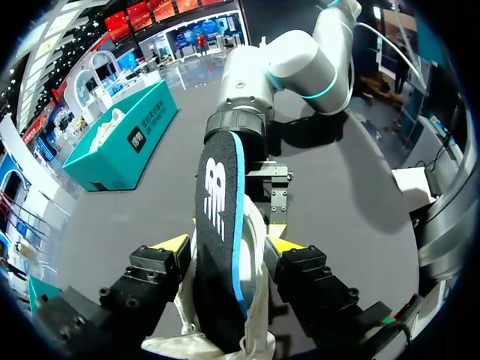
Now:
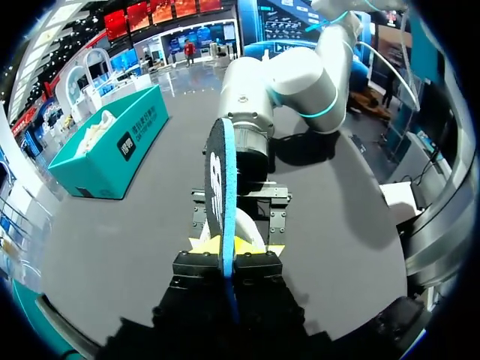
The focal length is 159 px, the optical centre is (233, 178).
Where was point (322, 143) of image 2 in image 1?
[329, 125]
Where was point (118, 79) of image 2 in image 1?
[126, 78]
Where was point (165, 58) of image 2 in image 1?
[172, 54]
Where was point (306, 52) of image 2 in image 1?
[300, 34]
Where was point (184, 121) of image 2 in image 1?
[192, 112]
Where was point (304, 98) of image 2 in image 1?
[302, 79]
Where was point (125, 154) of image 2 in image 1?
[136, 146]
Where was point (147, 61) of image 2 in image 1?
[154, 58]
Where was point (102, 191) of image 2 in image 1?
[115, 183]
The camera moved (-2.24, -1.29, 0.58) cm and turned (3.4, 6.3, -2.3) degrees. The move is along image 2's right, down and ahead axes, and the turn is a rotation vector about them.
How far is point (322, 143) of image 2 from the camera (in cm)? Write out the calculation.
In image 1: (329, 125)
Lens distortion: too large to triangulate
Depth ≈ 37.0 cm
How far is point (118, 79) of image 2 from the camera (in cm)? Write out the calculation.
In image 1: (126, 78)
Lens distortion: too large to triangulate
Depth ≈ 329.3 cm
